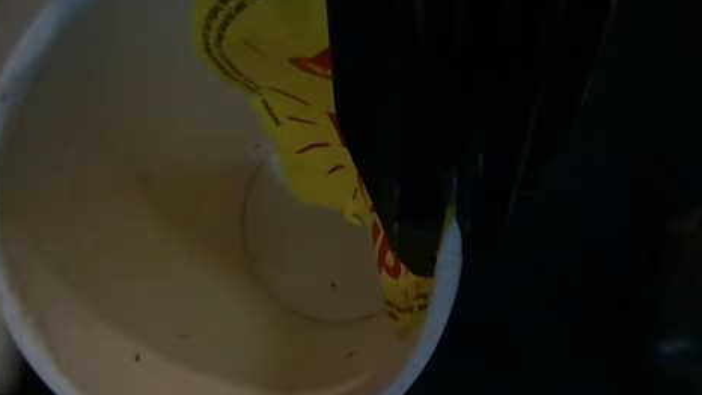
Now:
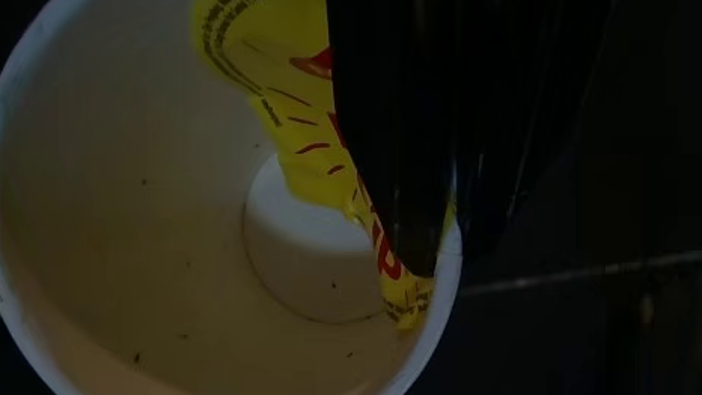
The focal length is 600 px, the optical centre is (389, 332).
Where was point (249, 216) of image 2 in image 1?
moved
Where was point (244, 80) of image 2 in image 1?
on the gripper
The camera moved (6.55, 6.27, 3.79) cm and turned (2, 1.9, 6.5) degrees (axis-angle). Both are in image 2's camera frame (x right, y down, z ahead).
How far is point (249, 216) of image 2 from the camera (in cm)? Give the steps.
Match in image 1: it moved, so can't triangulate
Depth by eye ≈ 17.8 cm
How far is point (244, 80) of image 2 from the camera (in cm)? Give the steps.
Match in image 1: it moves with the camera, so can't triangulate
Depth by eye ≈ 11.4 cm
